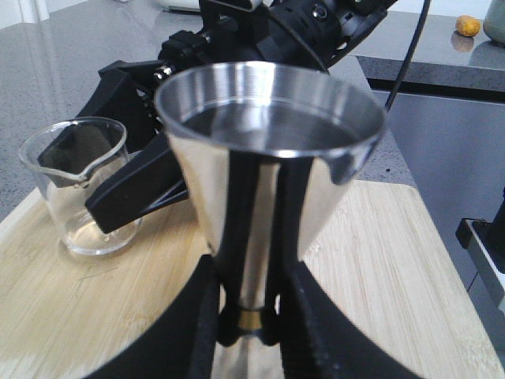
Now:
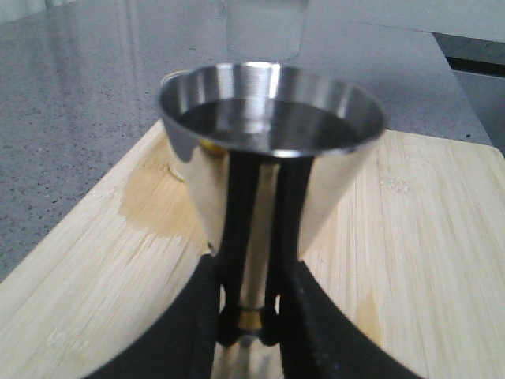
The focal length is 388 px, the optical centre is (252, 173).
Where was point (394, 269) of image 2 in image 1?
hidden
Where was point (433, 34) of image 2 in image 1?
[357, 57]
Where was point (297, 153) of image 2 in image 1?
moved
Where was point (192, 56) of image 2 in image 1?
hidden
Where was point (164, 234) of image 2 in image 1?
[14, 351]
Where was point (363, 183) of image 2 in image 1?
hidden
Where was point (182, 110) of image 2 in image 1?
moved
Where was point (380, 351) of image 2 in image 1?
on the gripper
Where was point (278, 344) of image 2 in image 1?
on the gripper
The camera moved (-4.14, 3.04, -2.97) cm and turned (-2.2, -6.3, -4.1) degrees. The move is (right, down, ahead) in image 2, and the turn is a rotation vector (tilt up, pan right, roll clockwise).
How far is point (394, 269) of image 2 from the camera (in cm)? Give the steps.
In image 1: hidden, so can't triangulate
Estimated depth ≈ 20.7 cm
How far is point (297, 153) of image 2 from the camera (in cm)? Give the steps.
In image 1: it moved, so can't triangulate
Estimated depth ≈ 6.1 cm
